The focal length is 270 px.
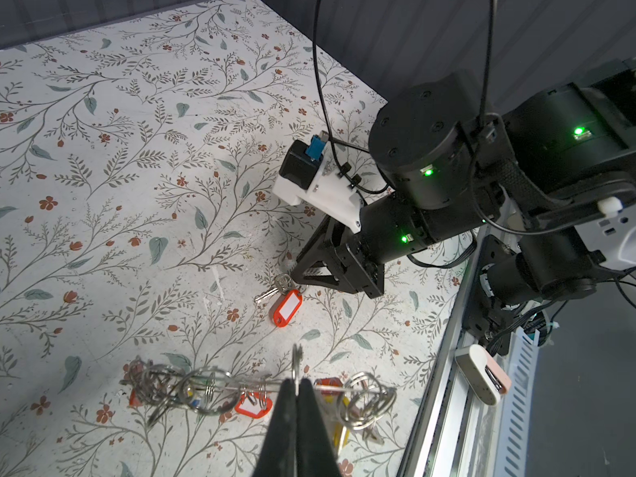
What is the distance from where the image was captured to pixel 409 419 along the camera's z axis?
12.72 inches

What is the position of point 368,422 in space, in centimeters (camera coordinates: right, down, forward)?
(5.2, 18.1, 29.0)

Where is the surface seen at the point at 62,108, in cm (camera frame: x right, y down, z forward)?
(-34.0, -16.1, 33.2)

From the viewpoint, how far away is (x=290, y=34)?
0.612m

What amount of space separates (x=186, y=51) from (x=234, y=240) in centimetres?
36.3

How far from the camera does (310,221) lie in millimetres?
398

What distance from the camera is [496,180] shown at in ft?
0.644

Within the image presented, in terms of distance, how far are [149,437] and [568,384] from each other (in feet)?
1.830

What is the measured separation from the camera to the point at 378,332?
0.358 meters

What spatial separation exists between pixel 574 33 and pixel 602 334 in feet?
1.544

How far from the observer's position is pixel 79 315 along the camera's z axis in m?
0.245

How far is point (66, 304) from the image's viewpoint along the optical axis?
244 millimetres

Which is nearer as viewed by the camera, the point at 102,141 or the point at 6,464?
the point at 6,464

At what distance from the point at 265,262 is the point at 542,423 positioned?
0.417 metres

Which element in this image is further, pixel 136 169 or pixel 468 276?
pixel 468 276

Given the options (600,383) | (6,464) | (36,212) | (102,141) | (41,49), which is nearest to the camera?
(6,464)

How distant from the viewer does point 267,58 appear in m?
0.542

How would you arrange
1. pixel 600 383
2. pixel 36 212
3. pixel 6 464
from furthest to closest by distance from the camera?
pixel 600 383
pixel 36 212
pixel 6 464

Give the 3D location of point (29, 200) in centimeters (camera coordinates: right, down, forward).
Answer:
(-31.7, -3.9, 27.1)

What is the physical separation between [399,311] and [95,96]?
511 mm

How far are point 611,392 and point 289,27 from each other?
865 millimetres

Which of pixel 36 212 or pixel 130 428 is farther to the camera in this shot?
pixel 36 212

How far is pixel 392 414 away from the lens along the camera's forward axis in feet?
1.043
